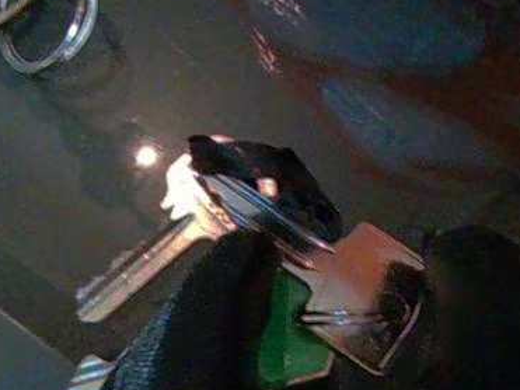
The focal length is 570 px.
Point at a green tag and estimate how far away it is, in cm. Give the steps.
Location: (295, 357)
Endpoints: (296, 278), (296, 383)
Apparent span = 383 - 278 = 105 px
True span: about 1.9 cm
Distance = focal length * true span / apparent span = 570 * 1.9 / 105 = 10.3 cm
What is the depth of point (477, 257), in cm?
8.7
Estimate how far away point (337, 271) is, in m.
0.10
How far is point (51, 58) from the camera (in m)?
0.12
